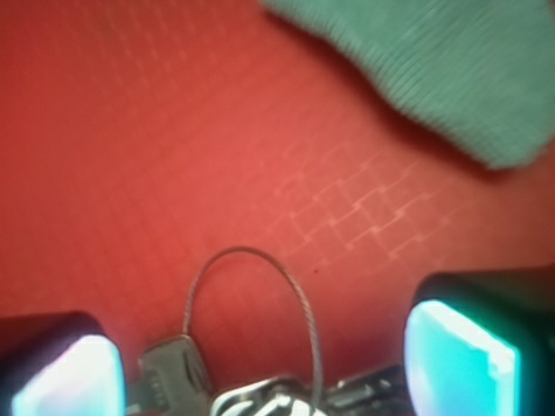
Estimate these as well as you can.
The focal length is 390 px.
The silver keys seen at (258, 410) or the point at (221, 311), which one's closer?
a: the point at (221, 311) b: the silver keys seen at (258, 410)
b

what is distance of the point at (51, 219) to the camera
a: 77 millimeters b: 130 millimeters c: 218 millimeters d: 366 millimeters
b

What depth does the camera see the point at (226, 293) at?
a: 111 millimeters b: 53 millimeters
a

